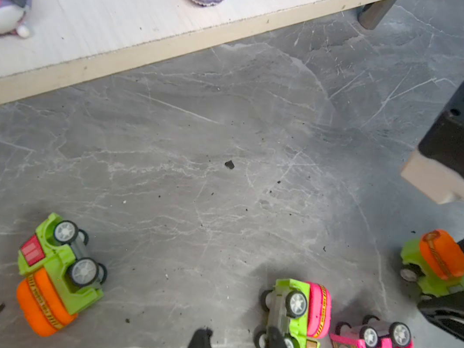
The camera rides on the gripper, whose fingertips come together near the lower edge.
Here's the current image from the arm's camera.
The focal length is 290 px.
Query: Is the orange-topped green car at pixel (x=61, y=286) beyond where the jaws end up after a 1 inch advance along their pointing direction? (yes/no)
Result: yes
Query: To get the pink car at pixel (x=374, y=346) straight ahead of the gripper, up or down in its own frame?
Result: Shift down.
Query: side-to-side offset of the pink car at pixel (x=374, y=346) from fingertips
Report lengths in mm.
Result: That's 84 millimeters right.
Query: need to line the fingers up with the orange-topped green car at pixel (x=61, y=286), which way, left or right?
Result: My answer: left.
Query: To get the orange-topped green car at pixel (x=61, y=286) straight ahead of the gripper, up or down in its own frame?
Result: Move down.
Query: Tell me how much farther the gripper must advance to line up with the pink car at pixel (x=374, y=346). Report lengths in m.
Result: 0.052 meters more.
